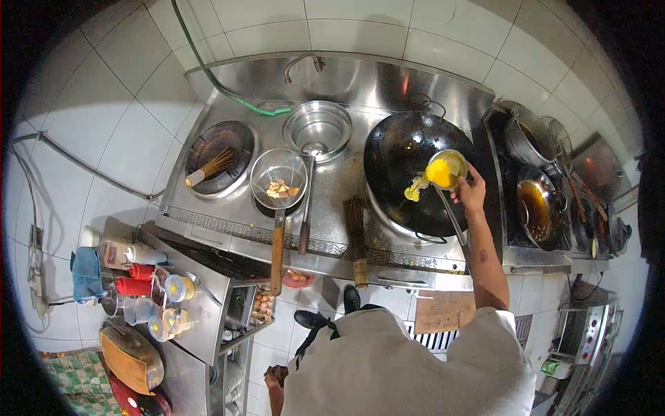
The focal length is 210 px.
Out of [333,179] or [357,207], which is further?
[333,179]

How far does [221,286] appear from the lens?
2.117 ft

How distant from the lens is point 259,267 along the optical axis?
1030 millimetres

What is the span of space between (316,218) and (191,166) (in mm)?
702

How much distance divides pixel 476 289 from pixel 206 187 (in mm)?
1002

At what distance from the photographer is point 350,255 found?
75.6 centimetres

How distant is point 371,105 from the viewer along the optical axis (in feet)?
3.043

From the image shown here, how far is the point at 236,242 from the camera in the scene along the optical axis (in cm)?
73.8

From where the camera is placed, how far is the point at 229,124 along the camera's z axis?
0.907 meters

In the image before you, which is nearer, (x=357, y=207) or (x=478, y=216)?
(x=478, y=216)

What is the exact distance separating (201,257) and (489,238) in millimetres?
1125

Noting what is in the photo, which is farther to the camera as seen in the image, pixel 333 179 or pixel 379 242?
pixel 333 179

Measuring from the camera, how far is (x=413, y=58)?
68.7 cm

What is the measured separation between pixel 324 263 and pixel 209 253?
587 mm

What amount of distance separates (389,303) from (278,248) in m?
1.073

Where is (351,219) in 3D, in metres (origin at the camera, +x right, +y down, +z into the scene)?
(0.071, 0.039, 0.770)

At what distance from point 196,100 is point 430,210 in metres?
1.382

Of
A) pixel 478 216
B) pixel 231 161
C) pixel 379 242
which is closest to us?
pixel 478 216

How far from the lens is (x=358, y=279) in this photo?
0.643 meters

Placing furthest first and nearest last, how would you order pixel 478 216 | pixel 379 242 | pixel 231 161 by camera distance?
pixel 231 161 → pixel 379 242 → pixel 478 216

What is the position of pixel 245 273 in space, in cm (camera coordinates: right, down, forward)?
(-44.5, 33.4, 100.1)

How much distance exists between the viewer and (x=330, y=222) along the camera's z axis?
796 millimetres

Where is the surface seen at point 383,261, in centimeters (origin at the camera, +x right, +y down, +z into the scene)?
(19.0, 18.9, 74.1)
